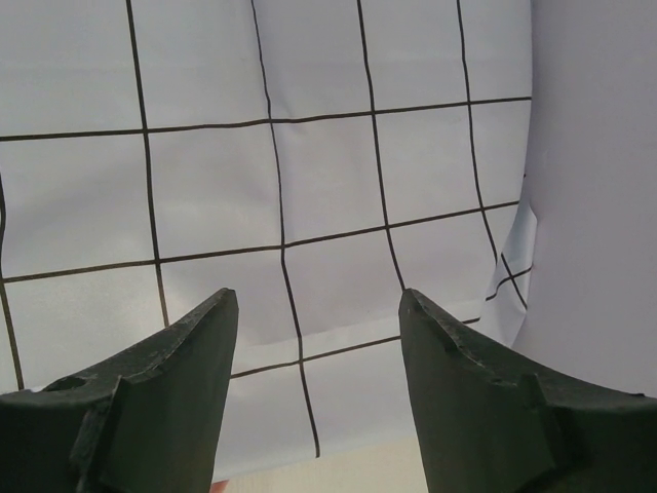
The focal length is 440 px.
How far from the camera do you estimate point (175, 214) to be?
0.28m

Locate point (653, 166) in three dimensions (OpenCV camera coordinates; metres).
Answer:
(0.212, -0.052, 0.289)

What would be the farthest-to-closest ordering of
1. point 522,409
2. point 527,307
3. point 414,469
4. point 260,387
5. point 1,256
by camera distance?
point 527,307 > point 414,469 > point 260,387 > point 1,256 > point 522,409

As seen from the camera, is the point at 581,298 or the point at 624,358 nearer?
the point at 624,358

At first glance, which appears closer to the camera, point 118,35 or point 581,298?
point 118,35

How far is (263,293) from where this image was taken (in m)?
0.30

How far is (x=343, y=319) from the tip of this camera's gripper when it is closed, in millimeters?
175

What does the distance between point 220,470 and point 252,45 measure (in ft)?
0.91

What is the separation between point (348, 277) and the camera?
0.32 metres

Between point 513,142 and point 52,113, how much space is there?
327mm

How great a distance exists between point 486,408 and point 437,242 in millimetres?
277

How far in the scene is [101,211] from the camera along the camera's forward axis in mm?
260

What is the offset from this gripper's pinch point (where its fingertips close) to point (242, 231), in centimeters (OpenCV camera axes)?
(-5.3, -2.7, 14.1)

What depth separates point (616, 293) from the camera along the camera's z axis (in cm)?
31.9

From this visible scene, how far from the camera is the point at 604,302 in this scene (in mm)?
328

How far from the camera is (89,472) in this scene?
5.6 cm

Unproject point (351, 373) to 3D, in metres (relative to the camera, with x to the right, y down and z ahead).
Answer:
(0.017, 0.092, 0.323)

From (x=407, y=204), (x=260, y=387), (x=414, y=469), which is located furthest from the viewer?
(x=414, y=469)

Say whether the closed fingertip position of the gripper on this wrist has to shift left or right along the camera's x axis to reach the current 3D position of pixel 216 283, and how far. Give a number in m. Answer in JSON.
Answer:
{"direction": "left", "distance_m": 0.070}

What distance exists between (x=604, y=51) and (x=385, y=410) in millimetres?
304

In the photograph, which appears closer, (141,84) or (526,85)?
(141,84)

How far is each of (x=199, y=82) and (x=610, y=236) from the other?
303mm

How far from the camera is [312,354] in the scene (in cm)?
31.3

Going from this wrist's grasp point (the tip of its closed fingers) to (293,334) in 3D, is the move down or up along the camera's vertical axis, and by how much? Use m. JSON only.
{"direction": "down", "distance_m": 0.044}

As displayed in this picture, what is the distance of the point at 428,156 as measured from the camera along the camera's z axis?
1.093ft

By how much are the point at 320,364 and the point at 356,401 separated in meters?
0.04

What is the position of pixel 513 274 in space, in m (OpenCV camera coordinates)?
(0.158, 0.024, 0.379)
